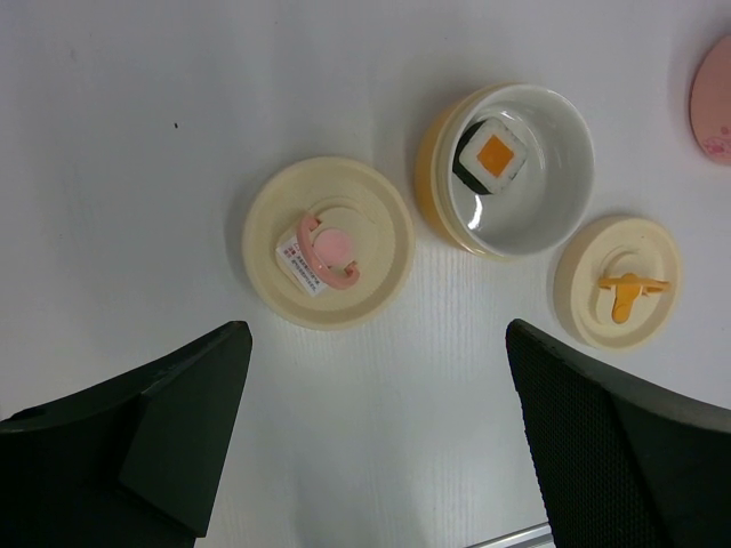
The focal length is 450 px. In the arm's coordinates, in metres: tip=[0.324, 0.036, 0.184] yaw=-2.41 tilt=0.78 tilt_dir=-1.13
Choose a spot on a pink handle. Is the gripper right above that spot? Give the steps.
Pink handle: pixel (308, 223)
Going straight down, the gripper lands at: (320, 281)
Error right in the picture ≈ -0.004 m
Error up in the picture ≈ 0.034 m
Picture right, in the arm's axes = (cos(yaw), sin(yaw)) = (cos(-2.41), sin(-2.41)) = (-0.744, -0.668)
Picture up, in the arm's axes = (-sin(yaw), cos(yaw)) = (0.668, -0.744)
Move = error right × picture right + error up × picture up = -0.004 × (-0.744, -0.668) + 0.034 × (0.668, -0.744) = (0.026, -0.023) m
Target = tip + move = (0.324, 0.036) + (0.026, -0.023) = (0.350, 0.013) m
Length of the move = √(0.026² + (-0.023)²) = 0.035 m
Lined up (within 0.02 m)? 0.035 ≥ 0.02, so no
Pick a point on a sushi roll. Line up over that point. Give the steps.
Sushi roll: pixel (491, 154)
Going straight down, the gripper lands at: (320, 281)
Error right in the picture ≈ 0.116 m
Error up in the picture ≈ 0.078 m
Picture right, in the arm's axes = (cos(yaw), sin(yaw)) = (cos(-2.41), sin(-2.41)) = (-0.744, -0.668)
Picture up, in the arm's axes = (-sin(yaw), cos(yaw)) = (0.668, -0.744)
Move = error right × picture right + error up × picture up = 0.116 × (-0.744, -0.668) + 0.078 × (0.668, -0.744) = (-0.034, -0.136) m
Target = tip + move = (0.324, 0.036) + (-0.034, -0.136) = (0.290, -0.100) m
Length of the move = √((-0.034)² + (-0.136)²) = 0.140 m
Lined up already (within 0.02 m)? 0.140 ≥ 0.02, so no
